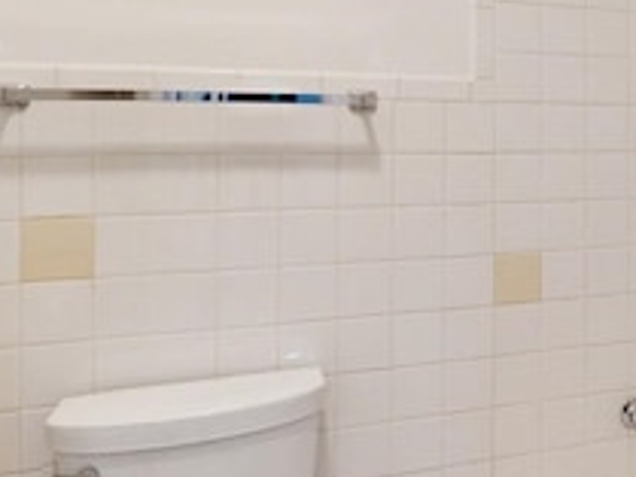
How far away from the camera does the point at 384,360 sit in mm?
1418

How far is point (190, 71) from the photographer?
1.33m

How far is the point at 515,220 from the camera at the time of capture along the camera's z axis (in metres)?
1.41

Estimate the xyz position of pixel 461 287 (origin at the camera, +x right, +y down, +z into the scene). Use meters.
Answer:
(0.29, 0.09, 1.42)

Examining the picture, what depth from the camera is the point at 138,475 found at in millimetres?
1229

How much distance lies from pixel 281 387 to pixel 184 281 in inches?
9.8

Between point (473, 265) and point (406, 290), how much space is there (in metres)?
0.14

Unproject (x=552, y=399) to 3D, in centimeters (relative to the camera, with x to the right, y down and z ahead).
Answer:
(48, 33, 146)

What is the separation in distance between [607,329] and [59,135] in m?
1.07

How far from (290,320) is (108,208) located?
35cm

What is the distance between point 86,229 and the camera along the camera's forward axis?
1.35 metres

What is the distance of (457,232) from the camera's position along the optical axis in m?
1.40

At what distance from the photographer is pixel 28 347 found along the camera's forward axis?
1.37 metres

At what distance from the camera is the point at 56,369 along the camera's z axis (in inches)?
54.0

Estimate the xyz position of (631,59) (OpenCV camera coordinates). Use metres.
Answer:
(0.65, -0.37, 1.39)

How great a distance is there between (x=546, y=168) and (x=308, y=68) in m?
0.50

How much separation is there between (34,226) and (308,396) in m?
0.51

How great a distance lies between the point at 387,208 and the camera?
1381 mm
